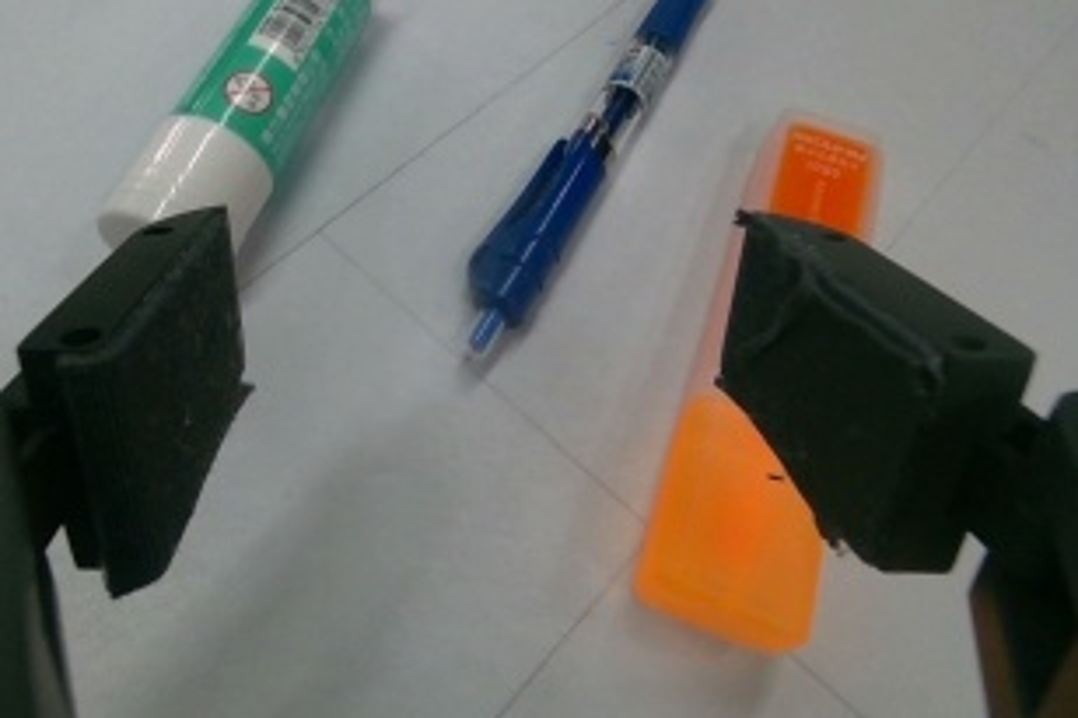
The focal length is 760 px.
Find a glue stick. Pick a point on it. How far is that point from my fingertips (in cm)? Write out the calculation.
Where the fingertips would meet: at (467, 299), depth ≈ 10.8 cm
Glue stick: at (208, 166), depth ≈ 14.6 cm
Forward = object depth − fingertip depth = 14.6 − 10.8 = 3.8 cm
Right of the fingertips ≈ -4.8 cm
Down from the fingertips ≈ -2.7 cm
Straight-line distance = √(forward² + right² + down²) = √(3.8² + (-4.8)² + (-2.7)²) = 6.7 cm
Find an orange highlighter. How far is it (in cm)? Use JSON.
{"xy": [729, 555], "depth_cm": 12.1}
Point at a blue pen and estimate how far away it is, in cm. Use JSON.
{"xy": [512, 260], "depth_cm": 15.4}
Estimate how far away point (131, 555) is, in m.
0.080
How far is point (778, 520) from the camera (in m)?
0.124
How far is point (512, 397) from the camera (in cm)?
15.0
